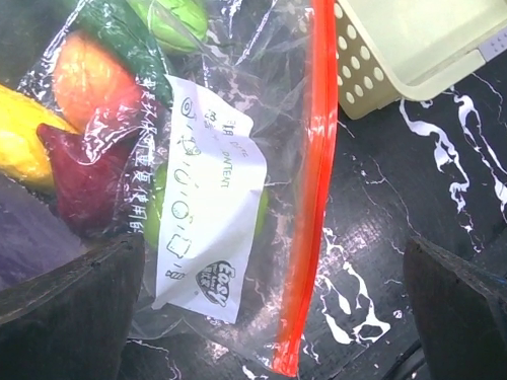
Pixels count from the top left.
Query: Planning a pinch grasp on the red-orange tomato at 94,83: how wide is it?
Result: That'd be about 0.039 m.
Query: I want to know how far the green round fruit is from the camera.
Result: Depth: 0.209 m.
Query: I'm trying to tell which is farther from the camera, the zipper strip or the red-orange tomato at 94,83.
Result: Farther: the red-orange tomato
